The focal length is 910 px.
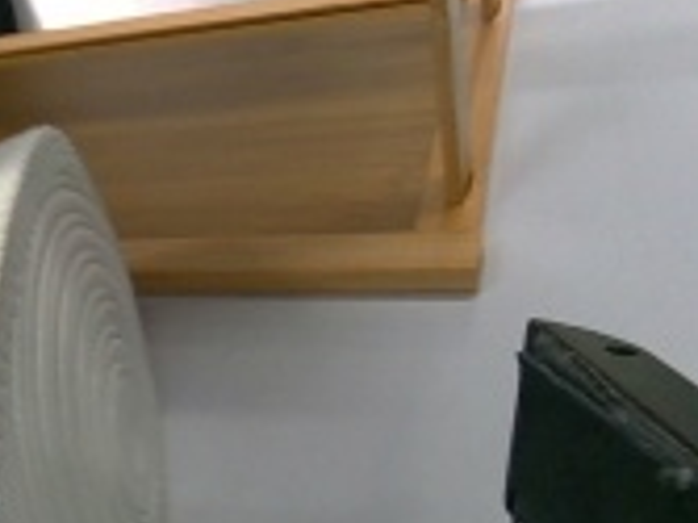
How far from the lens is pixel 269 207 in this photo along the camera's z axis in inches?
13.58

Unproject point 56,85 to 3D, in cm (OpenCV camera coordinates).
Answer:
(-15.3, -9.3, 46.6)

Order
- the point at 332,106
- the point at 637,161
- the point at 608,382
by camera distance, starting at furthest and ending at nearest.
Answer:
the point at 332,106 > the point at 637,161 > the point at 608,382

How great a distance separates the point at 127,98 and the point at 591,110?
0.210m

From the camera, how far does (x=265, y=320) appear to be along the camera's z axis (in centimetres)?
30.1

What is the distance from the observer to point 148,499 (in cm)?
22.8

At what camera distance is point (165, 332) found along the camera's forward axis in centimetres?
30.3

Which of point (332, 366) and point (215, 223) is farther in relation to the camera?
point (215, 223)

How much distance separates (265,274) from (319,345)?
35 mm

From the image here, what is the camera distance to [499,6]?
0.433 meters

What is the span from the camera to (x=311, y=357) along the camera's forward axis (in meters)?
0.285

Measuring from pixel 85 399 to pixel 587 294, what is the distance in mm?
161

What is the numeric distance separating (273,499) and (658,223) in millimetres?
153

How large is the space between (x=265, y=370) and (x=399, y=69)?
0.579ft

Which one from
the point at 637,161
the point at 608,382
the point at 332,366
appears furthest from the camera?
the point at 637,161

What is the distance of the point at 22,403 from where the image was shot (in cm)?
15.8

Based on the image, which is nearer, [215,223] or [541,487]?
[541,487]

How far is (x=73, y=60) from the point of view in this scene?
48.8 centimetres

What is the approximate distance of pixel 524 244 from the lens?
1.023 feet

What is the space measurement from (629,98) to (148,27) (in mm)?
256

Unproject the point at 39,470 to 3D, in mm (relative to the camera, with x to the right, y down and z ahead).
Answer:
(-58, 39, 161)

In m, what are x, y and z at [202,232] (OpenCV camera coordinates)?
(-0.055, -0.011, 0.340)
